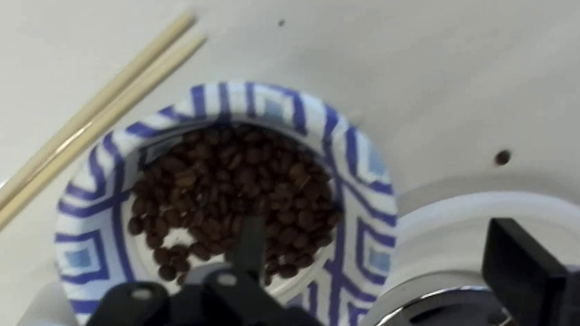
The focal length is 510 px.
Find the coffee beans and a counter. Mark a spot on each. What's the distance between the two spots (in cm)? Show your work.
Coffee beans: pixel (242, 182), depth ≈ 23.2 cm
Counter: pixel (443, 42), depth ≈ 24.3 cm
Offset across the image ≈ 11.6 cm
Depth offset = 24.3 - 23.2 = 1.1 cm
Distance = √(offset across the image² + depth offset²) = √(11.6² + 1.1²) = 11.7 cm
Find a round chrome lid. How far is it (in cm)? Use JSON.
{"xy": [436, 313], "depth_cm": 30.4}
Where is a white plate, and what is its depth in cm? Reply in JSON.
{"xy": [492, 204], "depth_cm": 26.5}
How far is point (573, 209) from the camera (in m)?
0.272
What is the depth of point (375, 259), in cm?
23.8
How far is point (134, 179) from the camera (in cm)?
22.7
